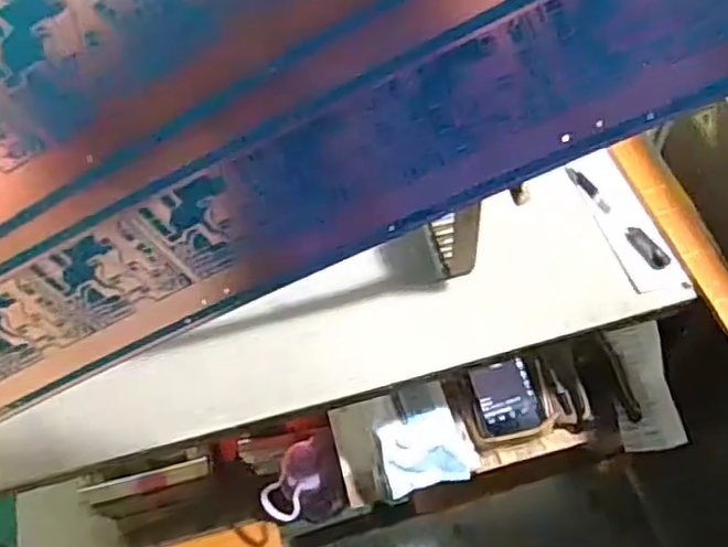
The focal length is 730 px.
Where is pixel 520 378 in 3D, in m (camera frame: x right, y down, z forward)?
(0.185, 0.125, 0.864)

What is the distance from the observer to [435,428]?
2.648 ft

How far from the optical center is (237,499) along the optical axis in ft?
3.779

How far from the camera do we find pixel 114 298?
299 millimetres

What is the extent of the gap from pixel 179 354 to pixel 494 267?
31.6 centimetres

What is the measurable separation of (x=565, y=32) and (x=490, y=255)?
0.513 metres

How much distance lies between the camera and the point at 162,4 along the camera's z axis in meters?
0.213

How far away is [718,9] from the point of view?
218 millimetres

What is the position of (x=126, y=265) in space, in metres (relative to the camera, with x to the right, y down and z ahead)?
(-0.093, -0.003, 0.285)

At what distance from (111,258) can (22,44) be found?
91mm

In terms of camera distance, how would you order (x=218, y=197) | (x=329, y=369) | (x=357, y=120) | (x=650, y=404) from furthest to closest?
(x=650, y=404) → (x=329, y=369) → (x=218, y=197) → (x=357, y=120)

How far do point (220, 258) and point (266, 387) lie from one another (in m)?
0.431

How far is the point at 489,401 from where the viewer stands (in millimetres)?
863

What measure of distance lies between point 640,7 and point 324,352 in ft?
1.765

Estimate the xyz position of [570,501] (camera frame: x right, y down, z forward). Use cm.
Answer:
(38.2, 42.0, 134.3)

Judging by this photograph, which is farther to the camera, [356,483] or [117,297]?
[356,483]

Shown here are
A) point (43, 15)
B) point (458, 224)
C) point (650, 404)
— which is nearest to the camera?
point (43, 15)

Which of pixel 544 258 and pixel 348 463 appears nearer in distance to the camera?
pixel 544 258

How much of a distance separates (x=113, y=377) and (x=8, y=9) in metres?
0.486

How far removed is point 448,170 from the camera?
26.2 centimetres

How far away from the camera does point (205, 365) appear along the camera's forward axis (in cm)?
68.4

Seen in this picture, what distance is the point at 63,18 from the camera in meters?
0.214

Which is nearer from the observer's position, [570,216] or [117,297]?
[117,297]
